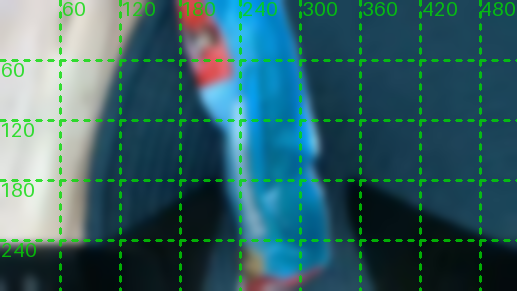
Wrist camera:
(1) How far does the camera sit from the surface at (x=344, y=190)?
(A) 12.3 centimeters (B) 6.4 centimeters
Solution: A
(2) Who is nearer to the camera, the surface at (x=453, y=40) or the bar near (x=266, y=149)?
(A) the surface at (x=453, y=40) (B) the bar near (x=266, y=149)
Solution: B
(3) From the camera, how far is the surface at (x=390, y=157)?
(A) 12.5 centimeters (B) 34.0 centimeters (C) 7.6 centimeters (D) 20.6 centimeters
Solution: A
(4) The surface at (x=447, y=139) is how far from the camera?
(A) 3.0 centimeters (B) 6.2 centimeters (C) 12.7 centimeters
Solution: C
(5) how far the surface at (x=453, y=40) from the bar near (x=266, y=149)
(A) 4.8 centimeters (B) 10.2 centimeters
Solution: B
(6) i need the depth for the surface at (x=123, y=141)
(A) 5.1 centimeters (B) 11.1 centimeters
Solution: B
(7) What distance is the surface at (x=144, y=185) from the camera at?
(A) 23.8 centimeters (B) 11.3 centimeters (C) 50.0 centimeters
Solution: B
